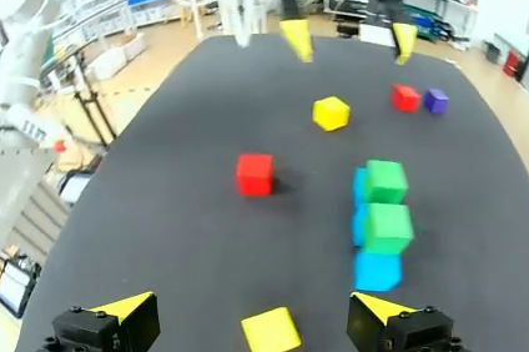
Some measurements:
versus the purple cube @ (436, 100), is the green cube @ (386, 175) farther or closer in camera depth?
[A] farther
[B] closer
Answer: [B]
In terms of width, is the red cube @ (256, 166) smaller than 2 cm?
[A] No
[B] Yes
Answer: [A]
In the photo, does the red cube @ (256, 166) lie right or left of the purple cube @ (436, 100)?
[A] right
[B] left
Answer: [B]
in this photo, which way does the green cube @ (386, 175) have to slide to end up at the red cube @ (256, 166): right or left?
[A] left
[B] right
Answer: [A]
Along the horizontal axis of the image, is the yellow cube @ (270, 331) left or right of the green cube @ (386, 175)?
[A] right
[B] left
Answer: [B]
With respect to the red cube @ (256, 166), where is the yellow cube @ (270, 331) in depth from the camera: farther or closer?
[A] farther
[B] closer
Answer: [B]
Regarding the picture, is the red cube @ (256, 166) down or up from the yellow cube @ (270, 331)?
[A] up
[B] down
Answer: [A]
